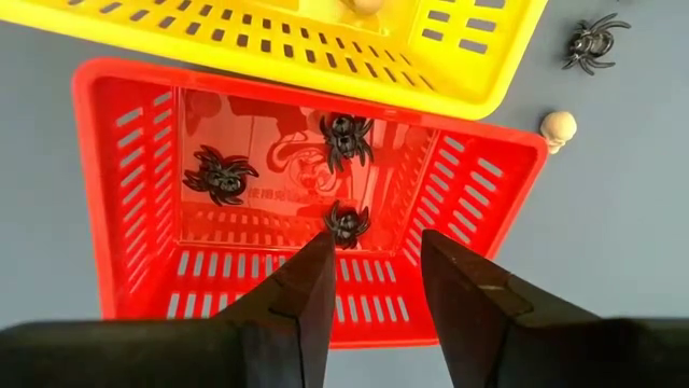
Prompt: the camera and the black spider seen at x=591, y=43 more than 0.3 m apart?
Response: No.

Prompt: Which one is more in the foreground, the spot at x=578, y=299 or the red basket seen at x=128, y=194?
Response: The red basket seen at x=128, y=194.

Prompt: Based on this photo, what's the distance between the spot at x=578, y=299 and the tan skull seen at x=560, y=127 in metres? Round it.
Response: 0.17 m.

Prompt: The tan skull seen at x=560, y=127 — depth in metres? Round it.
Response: 0.18 m.

